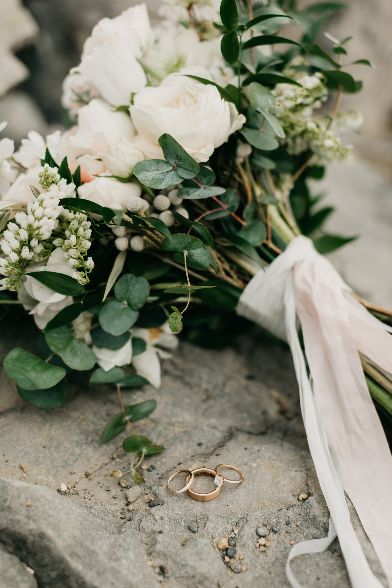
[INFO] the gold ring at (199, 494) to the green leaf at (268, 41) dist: 30 centimetres.
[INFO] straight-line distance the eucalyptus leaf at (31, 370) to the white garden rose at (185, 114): 20 centimetres.
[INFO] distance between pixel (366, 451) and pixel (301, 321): 10 centimetres.
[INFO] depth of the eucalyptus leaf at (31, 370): 27 centimetres.
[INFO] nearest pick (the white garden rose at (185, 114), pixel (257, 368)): The white garden rose at (185, 114).
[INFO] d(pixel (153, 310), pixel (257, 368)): 12 centimetres.
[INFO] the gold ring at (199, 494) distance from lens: 26 centimetres.
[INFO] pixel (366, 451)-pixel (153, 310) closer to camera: Pixel (366, 451).
